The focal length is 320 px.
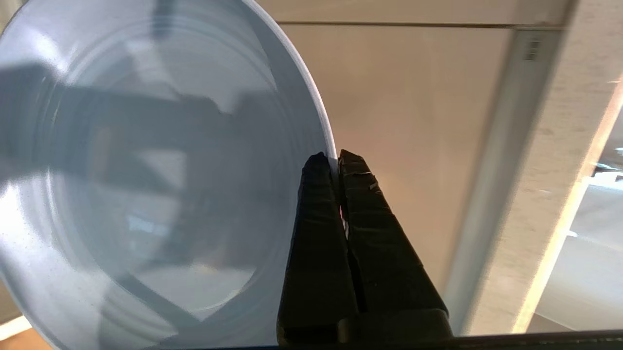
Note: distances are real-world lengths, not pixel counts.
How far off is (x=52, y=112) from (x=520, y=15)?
29.7 cm

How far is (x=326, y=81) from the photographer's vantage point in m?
0.336

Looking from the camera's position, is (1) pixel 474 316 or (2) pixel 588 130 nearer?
(2) pixel 588 130

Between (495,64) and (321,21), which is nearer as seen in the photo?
(495,64)

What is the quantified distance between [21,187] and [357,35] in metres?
0.276

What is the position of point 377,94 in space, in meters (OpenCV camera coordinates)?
(0.064, -0.079, 0.302)

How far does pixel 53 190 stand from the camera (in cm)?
17.6

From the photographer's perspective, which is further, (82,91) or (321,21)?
(321,21)

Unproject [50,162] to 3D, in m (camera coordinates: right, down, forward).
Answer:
(-0.143, -0.008, 0.175)

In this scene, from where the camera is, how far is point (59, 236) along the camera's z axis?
6.92 inches

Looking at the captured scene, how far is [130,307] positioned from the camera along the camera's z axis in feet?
0.575

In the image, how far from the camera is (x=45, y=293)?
0.167 meters

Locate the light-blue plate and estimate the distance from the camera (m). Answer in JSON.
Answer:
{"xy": [146, 170], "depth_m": 0.174}

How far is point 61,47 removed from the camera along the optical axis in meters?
0.158

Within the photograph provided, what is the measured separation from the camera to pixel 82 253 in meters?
0.177

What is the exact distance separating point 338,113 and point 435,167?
0.114 meters

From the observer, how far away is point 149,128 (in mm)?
169

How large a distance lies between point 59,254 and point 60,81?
9.4 centimetres
